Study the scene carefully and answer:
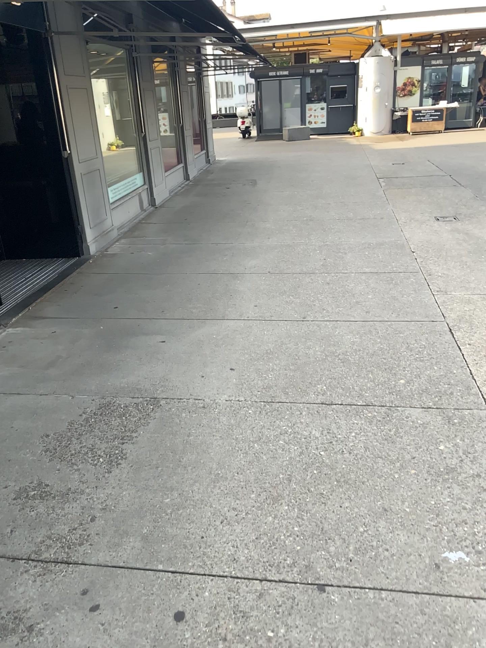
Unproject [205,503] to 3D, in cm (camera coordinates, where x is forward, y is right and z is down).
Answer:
(212, -15, 74)

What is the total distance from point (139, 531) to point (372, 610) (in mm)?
861

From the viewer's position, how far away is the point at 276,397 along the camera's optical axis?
2852 mm

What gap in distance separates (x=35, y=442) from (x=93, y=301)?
2.00 metres

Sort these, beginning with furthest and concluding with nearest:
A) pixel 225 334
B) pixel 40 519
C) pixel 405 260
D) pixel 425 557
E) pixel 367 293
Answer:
pixel 405 260, pixel 367 293, pixel 225 334, pixel 40 519, pixel 425 557

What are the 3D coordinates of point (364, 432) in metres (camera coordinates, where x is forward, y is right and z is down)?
(2.49, 0.57, 0.54)

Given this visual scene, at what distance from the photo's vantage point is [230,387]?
2.98 metres

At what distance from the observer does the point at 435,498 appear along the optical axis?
6.76ft

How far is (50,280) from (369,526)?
12.8 ft

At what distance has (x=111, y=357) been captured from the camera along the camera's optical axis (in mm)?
3424

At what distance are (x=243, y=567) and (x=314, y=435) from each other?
0.82 metres

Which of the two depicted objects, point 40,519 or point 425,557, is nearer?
point 425,557

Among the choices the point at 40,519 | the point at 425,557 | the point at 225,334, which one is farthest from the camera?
the point at 225,334

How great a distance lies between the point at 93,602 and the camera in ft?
5.64

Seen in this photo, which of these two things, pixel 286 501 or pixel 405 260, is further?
pixel 405 260

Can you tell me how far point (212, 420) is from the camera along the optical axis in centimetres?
269

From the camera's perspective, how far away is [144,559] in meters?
1.87

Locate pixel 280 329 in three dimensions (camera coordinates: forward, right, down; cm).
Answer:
(367, 27, 8)

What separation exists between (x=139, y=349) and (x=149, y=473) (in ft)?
4.28

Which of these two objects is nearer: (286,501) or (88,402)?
(286,501)

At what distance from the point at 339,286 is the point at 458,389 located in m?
1.75

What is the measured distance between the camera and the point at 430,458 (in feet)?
7.50

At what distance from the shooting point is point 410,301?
400 cm
